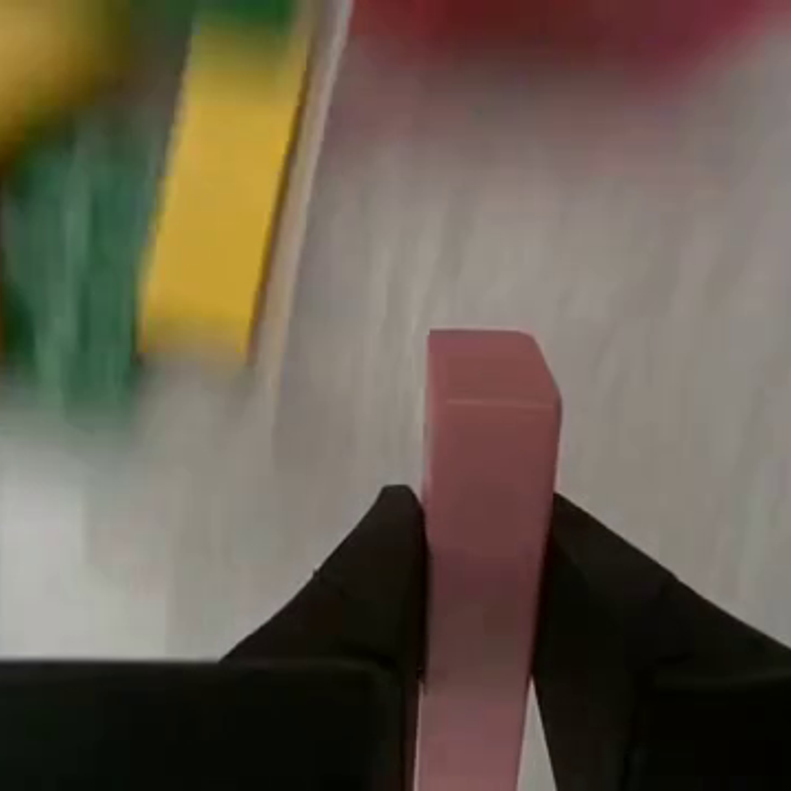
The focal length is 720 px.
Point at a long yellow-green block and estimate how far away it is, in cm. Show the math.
Location: (247, 67)
Edges: (167, 170), (282, 193)
Size in the image = √((282 - 167)² + (193 - 170)²) = 117 px
Real size ≈ 2.5 cm
Distance = focal length · real size / size in the image = 720 · 2.5 / 117 = 15.4 cm
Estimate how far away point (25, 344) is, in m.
0.15
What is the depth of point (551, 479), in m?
0.08
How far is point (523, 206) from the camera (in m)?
0.20
